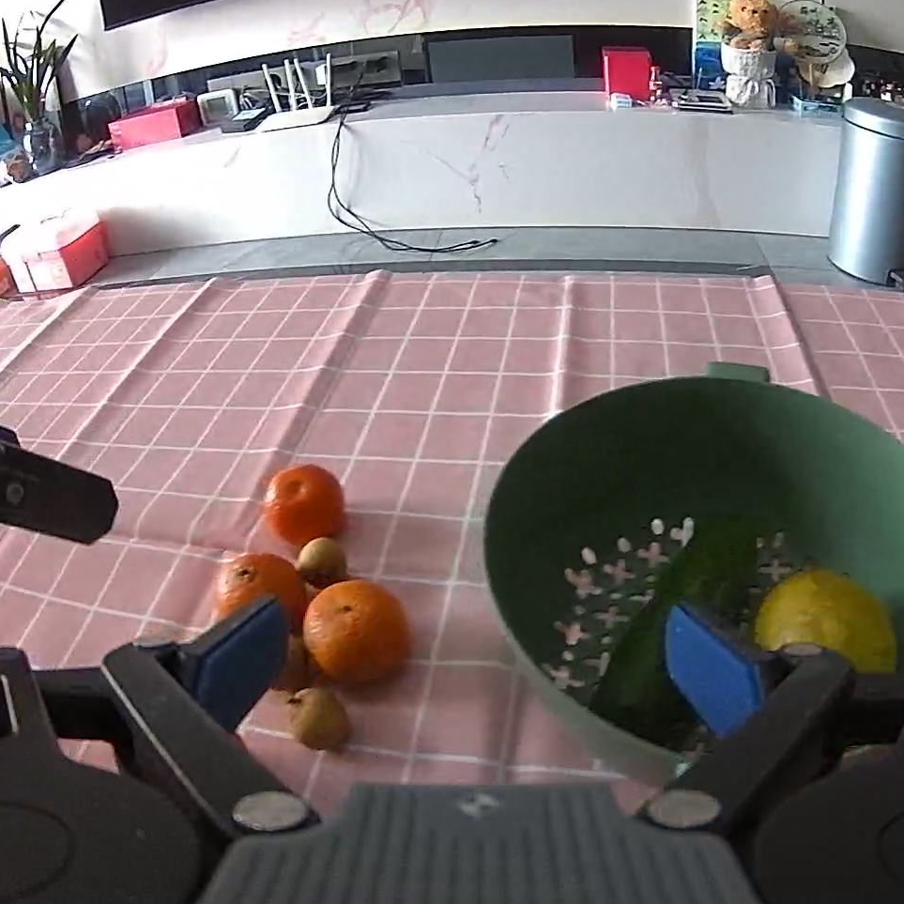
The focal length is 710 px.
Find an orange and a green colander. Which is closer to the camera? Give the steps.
Orange: pixel (357, 632), depth ~ 27.7 cm
Green colander: pixel (618, 480), depth ~ 32.9 cm
Depths: 27.7 < 32.9
Closer to the camera: orange
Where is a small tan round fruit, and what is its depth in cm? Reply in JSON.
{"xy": [320, 721], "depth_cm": 25.9}
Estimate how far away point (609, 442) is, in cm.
31.9
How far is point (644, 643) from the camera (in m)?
0.247
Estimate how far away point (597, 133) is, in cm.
154.0
